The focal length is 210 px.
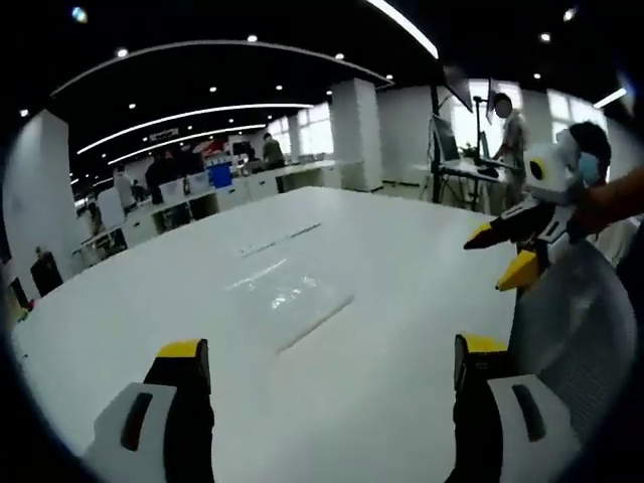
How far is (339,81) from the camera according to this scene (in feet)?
13.599

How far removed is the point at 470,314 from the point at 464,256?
0.631 feet

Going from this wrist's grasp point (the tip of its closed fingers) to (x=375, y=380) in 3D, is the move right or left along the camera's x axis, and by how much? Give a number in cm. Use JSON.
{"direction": "right", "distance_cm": 6.0}

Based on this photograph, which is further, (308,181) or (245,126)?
(245,126)

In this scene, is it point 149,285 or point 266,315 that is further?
point 149,285

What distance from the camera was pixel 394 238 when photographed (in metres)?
0.548

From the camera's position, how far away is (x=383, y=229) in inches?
24.04

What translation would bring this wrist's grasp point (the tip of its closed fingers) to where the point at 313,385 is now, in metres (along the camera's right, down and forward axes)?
(-0.015, 0.123, 0.091)

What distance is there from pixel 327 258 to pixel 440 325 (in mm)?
303

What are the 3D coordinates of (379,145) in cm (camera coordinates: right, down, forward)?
(127.3, -235.5, 472.0)

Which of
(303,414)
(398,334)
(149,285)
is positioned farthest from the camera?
(149,285)

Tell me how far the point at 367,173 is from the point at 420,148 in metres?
1.449

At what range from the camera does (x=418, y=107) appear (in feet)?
12.899

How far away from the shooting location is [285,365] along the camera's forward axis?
0.246 metres

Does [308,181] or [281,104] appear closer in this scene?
[308,181]

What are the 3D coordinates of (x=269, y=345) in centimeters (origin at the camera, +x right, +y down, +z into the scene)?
(-8.7, 15.3, 28.2)

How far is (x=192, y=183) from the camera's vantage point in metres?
2.145

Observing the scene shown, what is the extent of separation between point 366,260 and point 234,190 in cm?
233.3

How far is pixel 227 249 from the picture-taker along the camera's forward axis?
0.636m

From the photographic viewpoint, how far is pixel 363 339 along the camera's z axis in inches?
10.82

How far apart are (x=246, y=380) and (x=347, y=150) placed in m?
5.060

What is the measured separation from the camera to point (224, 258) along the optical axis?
0.576 meters

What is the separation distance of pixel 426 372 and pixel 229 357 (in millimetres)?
271

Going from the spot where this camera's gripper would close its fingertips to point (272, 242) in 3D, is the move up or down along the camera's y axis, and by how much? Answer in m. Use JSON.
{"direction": "up", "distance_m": 0.051}

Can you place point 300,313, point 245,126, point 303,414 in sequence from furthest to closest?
point 245,126 > point 300,313 > point 303,414

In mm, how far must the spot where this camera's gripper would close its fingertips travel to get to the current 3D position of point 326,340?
181

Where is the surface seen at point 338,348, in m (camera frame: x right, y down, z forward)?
(0.015, 0.146, 0.266)
